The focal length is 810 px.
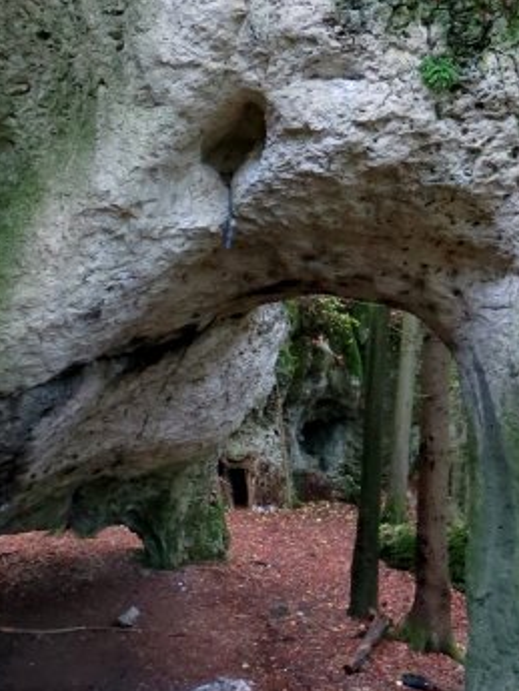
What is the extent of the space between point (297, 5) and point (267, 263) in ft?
7.19

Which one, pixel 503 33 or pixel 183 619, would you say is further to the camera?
pixel 183 619

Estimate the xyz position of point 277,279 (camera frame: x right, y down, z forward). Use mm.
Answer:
(163, -595, 7467)

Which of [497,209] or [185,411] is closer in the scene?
[497,209]

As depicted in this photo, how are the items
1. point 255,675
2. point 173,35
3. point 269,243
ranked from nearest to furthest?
point 173,35
point 269,243
point 255,675

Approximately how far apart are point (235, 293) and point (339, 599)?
6.23m

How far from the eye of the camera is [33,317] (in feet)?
19.5

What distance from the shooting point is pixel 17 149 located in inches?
230

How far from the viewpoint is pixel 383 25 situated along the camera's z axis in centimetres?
567

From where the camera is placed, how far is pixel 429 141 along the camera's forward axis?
18.9 ft

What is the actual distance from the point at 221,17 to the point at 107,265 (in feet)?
6.19

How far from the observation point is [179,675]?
9.09 meters

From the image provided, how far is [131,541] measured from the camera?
46.4 feet

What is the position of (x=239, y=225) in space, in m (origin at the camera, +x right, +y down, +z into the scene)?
(-0.16, -0.94, 6.47)

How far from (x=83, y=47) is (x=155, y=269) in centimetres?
164

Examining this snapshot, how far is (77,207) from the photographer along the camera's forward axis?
19.2 feet

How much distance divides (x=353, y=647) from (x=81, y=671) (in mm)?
3320

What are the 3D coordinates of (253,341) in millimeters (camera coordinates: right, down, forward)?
(-77, -43, 10214)

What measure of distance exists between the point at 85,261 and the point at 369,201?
2.16 metres

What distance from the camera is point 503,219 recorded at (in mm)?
5947

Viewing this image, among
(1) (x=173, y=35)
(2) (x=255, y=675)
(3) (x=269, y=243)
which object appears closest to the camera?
(1) (x=173, y=35)

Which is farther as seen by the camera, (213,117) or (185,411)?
(185,411)

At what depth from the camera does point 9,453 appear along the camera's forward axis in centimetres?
663
